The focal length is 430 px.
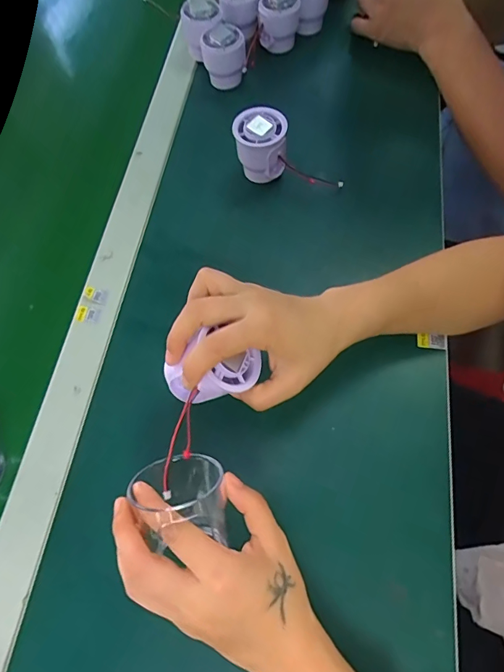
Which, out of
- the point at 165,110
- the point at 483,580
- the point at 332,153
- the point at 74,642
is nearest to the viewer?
the point at 74,642

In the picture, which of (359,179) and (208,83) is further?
(359,179)

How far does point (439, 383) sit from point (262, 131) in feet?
0.945

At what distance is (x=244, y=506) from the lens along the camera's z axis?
268 millimetres

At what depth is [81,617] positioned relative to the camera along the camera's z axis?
0.304m

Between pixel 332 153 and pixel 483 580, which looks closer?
pixel 483 580

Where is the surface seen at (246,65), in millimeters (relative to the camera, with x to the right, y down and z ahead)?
(-6, -329, 528)

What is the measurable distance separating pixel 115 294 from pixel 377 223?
424 millimetres

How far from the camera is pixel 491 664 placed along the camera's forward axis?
0.383 metres

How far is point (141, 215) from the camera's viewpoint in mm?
453

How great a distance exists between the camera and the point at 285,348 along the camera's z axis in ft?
0.938

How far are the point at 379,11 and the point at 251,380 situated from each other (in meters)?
0.475

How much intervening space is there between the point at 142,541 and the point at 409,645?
196 mm

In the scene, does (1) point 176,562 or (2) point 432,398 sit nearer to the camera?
(1) point 176,562

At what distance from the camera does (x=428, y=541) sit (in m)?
0.332

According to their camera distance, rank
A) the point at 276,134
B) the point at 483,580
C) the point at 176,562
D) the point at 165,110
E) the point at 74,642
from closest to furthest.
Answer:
the point at 176,562 < the point at 74,642 < the point at 483,580 < the point at 276,134 < the point at 165,110

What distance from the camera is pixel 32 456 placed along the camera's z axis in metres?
0.349

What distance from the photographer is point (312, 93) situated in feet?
1.878

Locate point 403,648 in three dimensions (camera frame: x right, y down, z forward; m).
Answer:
(0.101, 0.208, 0.289)

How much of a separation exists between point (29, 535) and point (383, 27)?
2.103 ft

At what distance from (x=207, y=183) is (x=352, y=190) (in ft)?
0.894

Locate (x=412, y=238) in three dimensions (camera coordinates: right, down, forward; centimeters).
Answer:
(24.6, -14.9, 66.3)

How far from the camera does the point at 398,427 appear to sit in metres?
0.370
